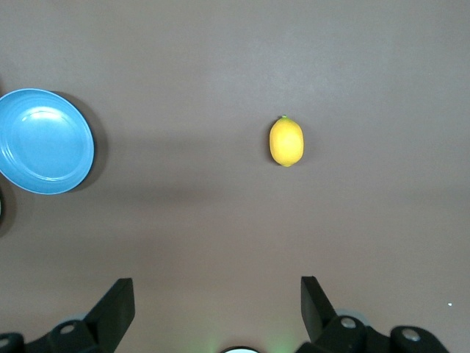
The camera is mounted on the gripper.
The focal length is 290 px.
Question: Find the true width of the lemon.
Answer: Approx. 5.7 cm

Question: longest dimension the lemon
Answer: Approx. 8.9 cm

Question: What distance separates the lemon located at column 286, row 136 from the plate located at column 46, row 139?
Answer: Approx. 45.0 cm

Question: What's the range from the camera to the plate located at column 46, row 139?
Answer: Approx. 53.5 cm

